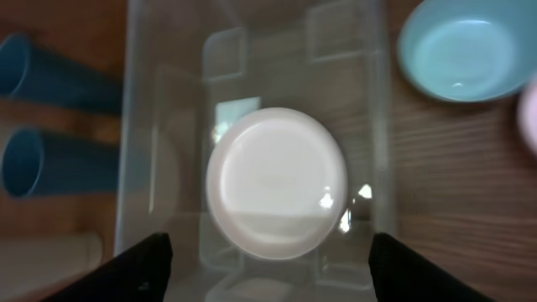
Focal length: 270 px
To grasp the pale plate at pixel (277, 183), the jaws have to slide right.
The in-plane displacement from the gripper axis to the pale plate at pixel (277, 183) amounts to 1cm right and 11cm down.
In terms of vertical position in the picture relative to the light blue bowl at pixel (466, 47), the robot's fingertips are further down.
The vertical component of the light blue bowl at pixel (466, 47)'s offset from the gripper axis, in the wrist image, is 5cm up.
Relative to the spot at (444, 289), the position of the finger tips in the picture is higher.
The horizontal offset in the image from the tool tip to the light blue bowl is 22cm right.
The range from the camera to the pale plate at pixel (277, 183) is 35cm.
